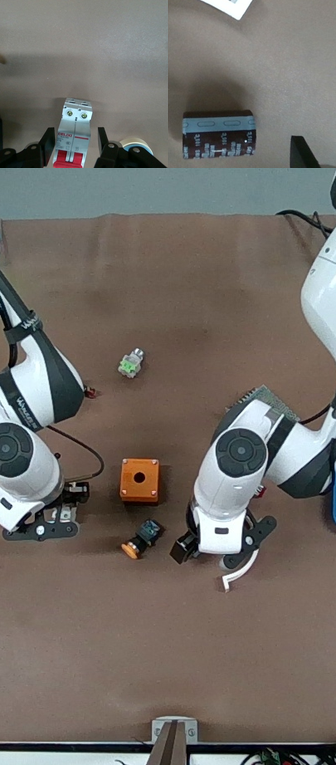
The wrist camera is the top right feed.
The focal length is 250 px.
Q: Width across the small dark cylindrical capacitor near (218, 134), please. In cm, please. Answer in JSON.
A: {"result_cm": 2.6}
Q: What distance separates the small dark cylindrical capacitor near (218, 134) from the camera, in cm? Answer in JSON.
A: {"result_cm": 14.3}
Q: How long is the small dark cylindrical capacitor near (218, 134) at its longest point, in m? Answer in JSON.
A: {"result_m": 0.043}
